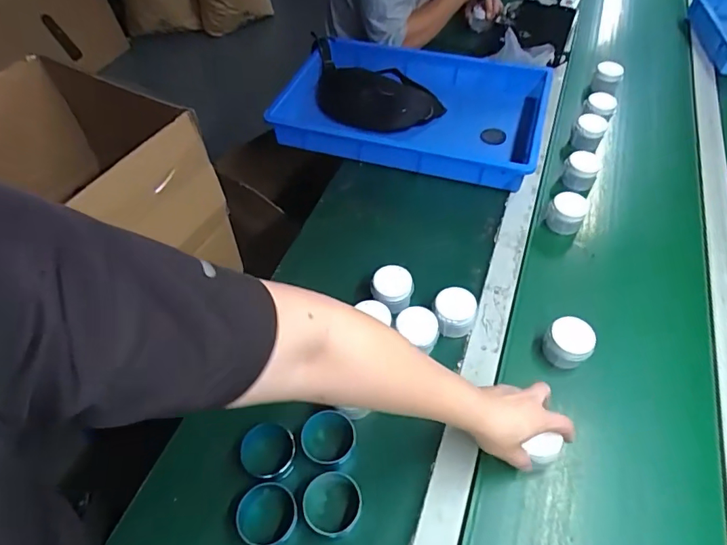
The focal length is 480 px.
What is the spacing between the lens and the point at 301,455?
623 mm

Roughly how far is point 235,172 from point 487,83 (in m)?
0.73

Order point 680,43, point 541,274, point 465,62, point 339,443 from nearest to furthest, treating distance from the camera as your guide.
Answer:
point 339,443, point 541,274, point 465,62, point 680,43

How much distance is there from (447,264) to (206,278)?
2.096 ft

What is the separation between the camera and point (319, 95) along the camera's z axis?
1.21 m

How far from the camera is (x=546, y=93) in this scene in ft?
3.43

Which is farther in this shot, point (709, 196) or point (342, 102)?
point (342, 102)

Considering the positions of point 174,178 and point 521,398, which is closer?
point 521,398

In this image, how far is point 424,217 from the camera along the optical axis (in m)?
0.97

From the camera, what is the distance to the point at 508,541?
1.918 ft

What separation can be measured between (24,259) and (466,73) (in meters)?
1.13

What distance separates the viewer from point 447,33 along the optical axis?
1369mm

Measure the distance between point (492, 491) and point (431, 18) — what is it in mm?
1097

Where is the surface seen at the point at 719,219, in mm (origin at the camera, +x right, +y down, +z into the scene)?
(664, -99, 905)

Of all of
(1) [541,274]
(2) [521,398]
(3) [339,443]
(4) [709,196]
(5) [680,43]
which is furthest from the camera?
(5) [680,43]

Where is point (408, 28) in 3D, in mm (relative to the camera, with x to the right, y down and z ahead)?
(116, -628, 1244)

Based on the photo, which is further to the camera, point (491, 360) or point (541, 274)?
point (541, 274)

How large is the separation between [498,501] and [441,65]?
0.95 m

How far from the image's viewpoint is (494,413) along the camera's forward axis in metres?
0.50

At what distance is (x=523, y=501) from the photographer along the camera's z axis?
61.0 centimetres

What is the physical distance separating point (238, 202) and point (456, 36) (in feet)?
2.55

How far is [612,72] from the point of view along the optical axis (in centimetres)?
113.5

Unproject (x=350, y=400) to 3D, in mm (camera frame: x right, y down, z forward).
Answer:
(-11, 108, 411)
